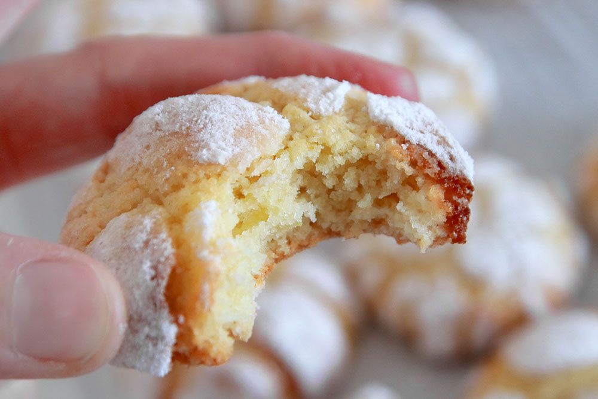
**Question:** Is the blurred background cookie near (476, 270) in excess of 10 cm from the lens? Return JSON.
**Answer:** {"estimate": true}

**Question:** So how far away from us is the round cookie near (255, 201) in this picture (cm)? Return JSON.
**Answer:** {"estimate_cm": 10.3}

**Question:** Camera distance of the surface at (241, 215) (cm)? Return JSON.
**Answer:** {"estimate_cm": 10.3}

**Question:** What's the camera's distance to the surface at (409, 314) (cm)? Return JSON.
**Answer:** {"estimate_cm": 19.1}

**Question:** In terms of depth, which comes first from the camera: the surface at (307, 314) or the surface at (124, 101)? Return JSON.
**Answer:** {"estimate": "surface at (124, 101)"}

**Question:** How far apart, point to point, are the blurred background cookie near (476, 270) and the round cookie near (255, 201) (cm)? Return JSON.
**Answer:** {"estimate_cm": 9.7}

